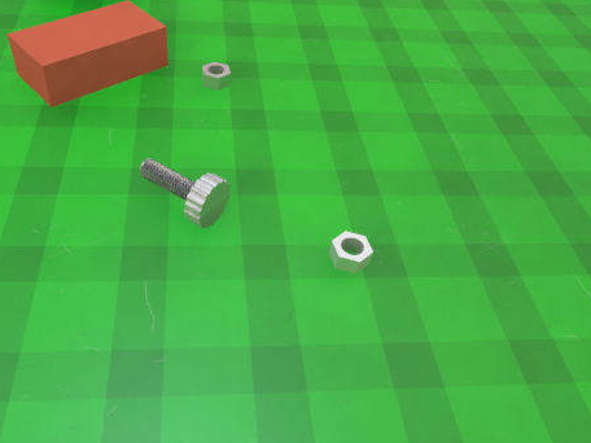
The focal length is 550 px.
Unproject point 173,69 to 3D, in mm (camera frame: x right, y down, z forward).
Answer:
(-77, -95, 342)

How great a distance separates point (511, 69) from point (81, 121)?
0.28 m

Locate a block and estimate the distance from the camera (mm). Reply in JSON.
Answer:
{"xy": [88, 51], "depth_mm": 297}

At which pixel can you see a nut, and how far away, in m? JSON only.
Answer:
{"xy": [354, 246], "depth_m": 0.251}

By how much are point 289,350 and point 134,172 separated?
0.12m

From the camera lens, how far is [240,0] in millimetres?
419

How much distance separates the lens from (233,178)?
0.28 meters

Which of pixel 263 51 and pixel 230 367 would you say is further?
pixel 263 51

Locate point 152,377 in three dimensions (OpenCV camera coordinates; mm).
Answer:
(-53, 57, 196)

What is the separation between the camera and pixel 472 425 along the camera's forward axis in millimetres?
201

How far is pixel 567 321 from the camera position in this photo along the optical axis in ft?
0.79

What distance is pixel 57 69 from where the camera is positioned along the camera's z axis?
28.9 cm

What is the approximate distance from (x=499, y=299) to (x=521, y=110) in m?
0.16

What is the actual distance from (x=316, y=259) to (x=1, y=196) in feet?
0.49

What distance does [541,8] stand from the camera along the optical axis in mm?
469

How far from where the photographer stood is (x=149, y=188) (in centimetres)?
26.5

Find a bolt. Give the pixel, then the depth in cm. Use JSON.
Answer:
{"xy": [197, 194], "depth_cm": 23.6}

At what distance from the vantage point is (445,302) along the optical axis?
240 millimetres
